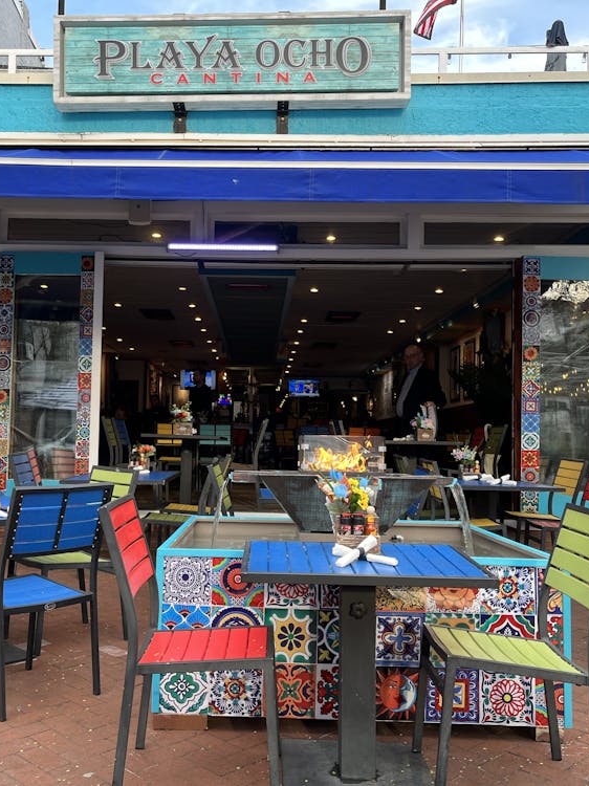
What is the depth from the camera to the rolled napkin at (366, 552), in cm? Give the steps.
Edges: (335, 560), (397, 560)
Actual span across the line of sight ~ 20.5 cm
Span in pixels = 397 - 335 = 62 px
Focal length ~ 740 px
Depth = focal length * actual span / span in pixels = 740 * 20.5 / 62 = 244.7 cm
